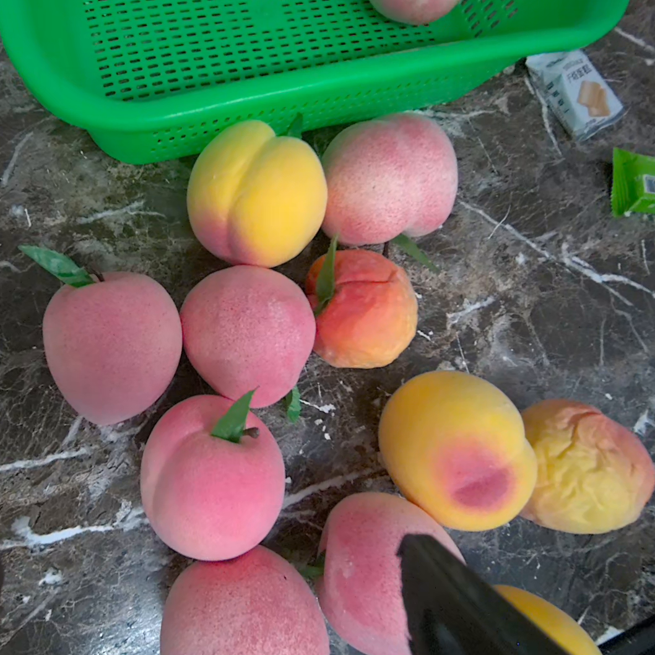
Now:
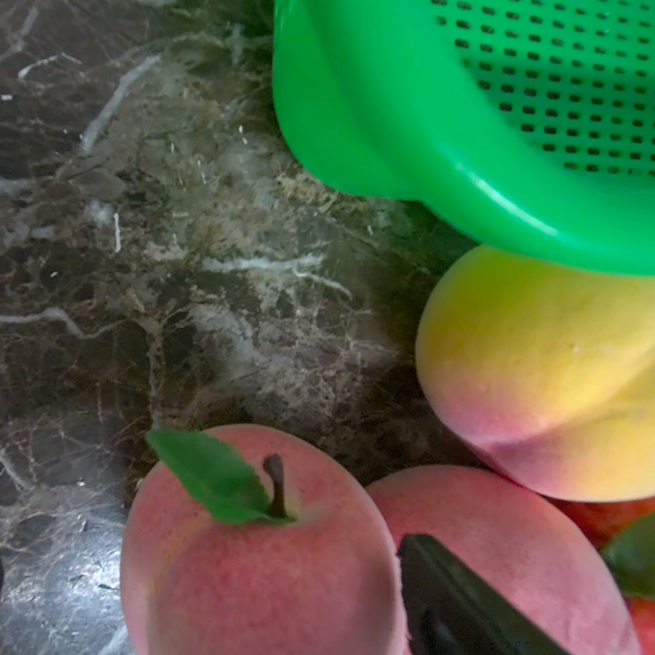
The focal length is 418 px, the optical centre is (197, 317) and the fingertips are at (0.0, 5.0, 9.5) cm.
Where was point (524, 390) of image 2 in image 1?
[210, 207]
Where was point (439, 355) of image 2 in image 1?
[190, 216]
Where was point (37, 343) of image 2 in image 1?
out of view
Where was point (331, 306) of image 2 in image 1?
[155, 224]
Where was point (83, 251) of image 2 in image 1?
[12, 230]
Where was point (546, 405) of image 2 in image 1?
[218, 209]
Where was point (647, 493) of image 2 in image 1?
[302, 241]
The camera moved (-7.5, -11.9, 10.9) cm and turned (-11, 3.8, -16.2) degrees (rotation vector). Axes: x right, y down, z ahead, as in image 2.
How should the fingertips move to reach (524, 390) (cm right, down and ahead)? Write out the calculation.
In image 1: (210, 207)
Lens distortion: small
With the camera's turn undone = (210, 207) rotated by (11, -3.8, 16.2) degrees = (227, 122)
Disparity in x = 227 − 524 = -297 px
Pixels from centre = 227 − 197 = 30 px
Depth = (focal length × move right − pixels from centre × move ahead) ÷ disparity = (418 × (-7.5) − 30 × 10.9) ÷ (-297) = (-3135 − 327) ÷ (-297) = -3462 ÷ (-297) = 11.7 cm
Right of the camera ≈ 9.2 cm
Down from the camera ≈ 1.9 cm
From the fingertips = (right, down, depth) − fingertips = (9.2, 1.9, 11.7) − (0.0, 5.0, 9.5) = (9.2, -3.1, 2.2) cm
Between the fingers? no
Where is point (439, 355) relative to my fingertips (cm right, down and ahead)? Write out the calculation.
In image 1: (190, 216)
Lens distortion: small
With the camera's turn undone = (190, 216) rotated by (11, -3.8, 16.2) degrees = (203, 125)
Disparity in x = 203 − 439 = -236 px
Pixels from centre = 203 − 197 = 6 px
Depth = (focal length × move right − pixels from centre × move ahead) ÷ disparity = (418 × (-7.5) − 6 × 10.9) ÷ (-236) = (-3135 − 65.4) ÷ (-236) = -3200.4 ÷ (-236) = 13.6 cm
Right of the camera = (x − centre x) × depth ÷ focal length = (439 − 197) × 13.6 ÷ 418 = 7.9 cm
Down from the camera = (y − centre y) × depth ÷ focal length = (355 − 317) × 13.6 ÷ 418 = 1.2 cm
From the fingertips = (right, down, depth) − fingertips = (7.9, 1.2, 13.6) − (0.0, 5.0, 9.5) = (7.9, -3.8, 4.1) cm
Between the fingers? no
